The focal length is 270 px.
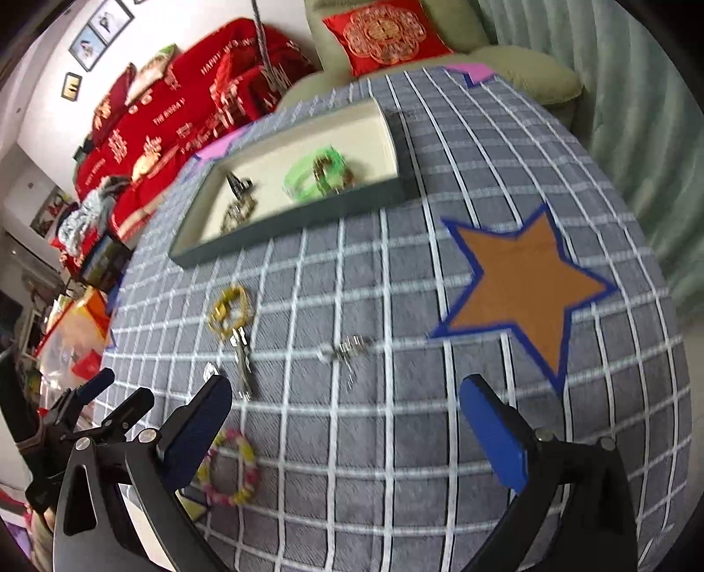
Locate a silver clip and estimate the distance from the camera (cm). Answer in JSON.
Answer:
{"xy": [243, 361], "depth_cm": 21.4}

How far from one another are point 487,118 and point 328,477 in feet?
1.391

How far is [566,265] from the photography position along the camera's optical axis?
0.508 feet

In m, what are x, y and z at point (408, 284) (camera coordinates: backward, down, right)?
(-0.197, -0.012, 0.047)

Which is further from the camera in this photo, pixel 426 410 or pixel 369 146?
pixel 369 146

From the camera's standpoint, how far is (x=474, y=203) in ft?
0.681

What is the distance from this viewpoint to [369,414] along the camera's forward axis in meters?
0.165

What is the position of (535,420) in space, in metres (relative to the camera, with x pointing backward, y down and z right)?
(-0.124, 0.074, 0.117)

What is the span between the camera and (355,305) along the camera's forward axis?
0.672 ft

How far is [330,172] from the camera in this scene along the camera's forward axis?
25.0cm

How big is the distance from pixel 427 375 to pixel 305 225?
0.579 feet

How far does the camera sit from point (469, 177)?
222mm

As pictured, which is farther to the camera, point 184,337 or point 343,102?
point 343,102

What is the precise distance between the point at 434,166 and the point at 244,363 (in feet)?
0.861

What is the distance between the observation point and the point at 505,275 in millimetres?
172

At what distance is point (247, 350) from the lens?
223 mm

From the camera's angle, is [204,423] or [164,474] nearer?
[164,474]

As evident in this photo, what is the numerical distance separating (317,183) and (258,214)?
93 mm

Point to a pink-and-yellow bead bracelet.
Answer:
[228,469]
